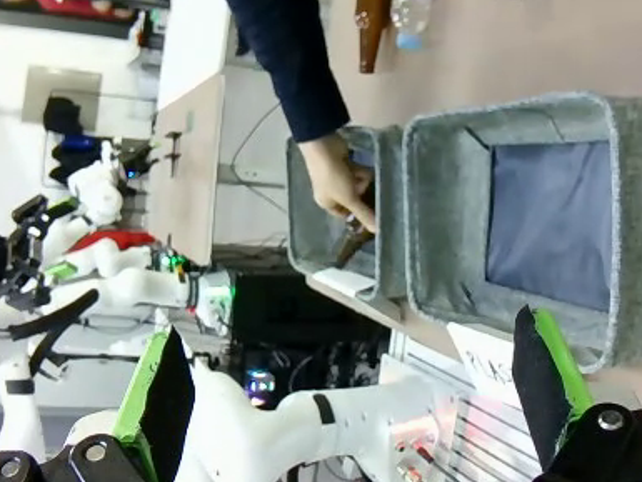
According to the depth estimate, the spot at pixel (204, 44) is 80.5 in from the camera.
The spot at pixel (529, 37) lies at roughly 24.6 in from the camera.
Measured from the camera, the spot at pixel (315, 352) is 95.2 in away.
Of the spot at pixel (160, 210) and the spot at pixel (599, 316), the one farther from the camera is the spot at pixel (160, 210).
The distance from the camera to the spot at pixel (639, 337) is 17.8 in.
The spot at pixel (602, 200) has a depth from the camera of 20.7 in.
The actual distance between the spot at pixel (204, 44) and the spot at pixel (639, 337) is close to 74.6 in.
